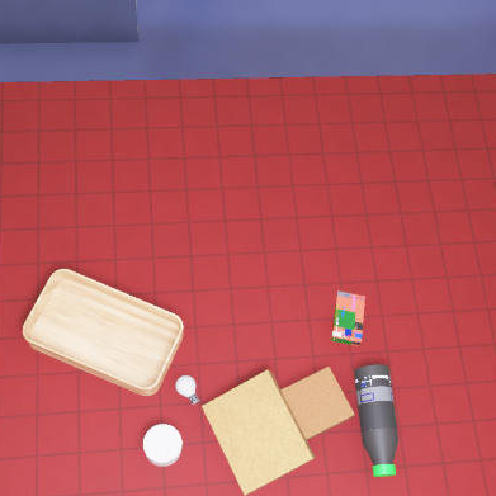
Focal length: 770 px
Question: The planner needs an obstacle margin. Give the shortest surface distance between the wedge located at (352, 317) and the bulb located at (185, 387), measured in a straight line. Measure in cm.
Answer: 20.4

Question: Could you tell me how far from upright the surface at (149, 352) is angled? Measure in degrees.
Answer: 90

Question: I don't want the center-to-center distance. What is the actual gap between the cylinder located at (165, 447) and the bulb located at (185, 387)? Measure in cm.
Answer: 4.3

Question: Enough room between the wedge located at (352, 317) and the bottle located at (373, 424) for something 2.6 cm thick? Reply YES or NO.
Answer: YES.

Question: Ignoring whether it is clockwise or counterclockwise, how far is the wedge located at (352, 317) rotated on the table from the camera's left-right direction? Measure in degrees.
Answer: 79

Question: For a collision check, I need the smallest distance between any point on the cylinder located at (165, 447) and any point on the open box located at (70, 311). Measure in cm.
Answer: 4.9

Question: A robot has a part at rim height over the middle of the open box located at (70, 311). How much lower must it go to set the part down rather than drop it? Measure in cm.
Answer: 3.6

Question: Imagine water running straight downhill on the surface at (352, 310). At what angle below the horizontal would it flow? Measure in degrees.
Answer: 14

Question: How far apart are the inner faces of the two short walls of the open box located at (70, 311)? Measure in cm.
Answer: 19.2

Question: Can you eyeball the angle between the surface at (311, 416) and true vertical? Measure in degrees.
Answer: 90

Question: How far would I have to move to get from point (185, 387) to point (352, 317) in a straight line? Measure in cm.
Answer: 26.2

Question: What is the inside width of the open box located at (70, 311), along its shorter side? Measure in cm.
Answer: 10.8

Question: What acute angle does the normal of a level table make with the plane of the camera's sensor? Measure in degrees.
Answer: 66

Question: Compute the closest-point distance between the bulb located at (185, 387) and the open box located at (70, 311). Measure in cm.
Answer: 1.9

